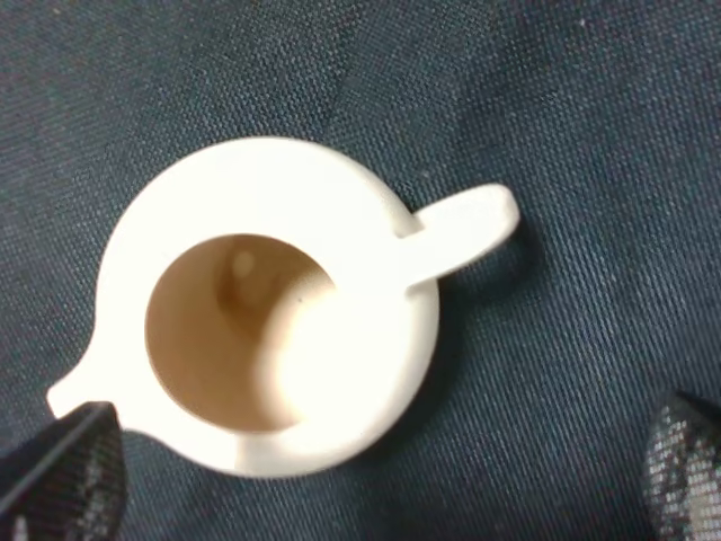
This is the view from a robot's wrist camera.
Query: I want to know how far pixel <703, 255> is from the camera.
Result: roughly 7.9 in
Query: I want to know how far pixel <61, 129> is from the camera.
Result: roughly 8.2 in
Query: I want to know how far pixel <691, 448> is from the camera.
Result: roughly 4.0 in
